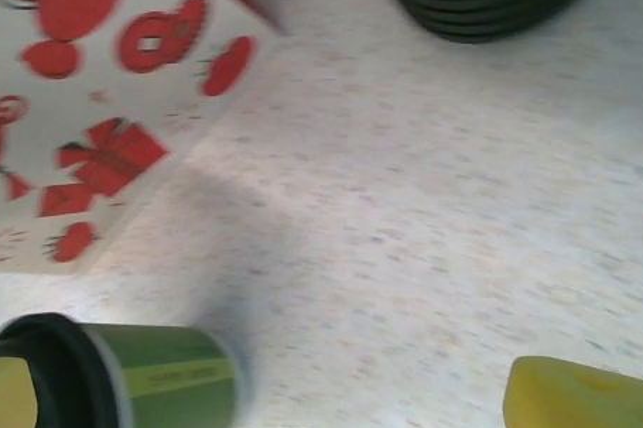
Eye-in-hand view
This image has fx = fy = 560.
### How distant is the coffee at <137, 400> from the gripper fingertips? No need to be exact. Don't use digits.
five inches

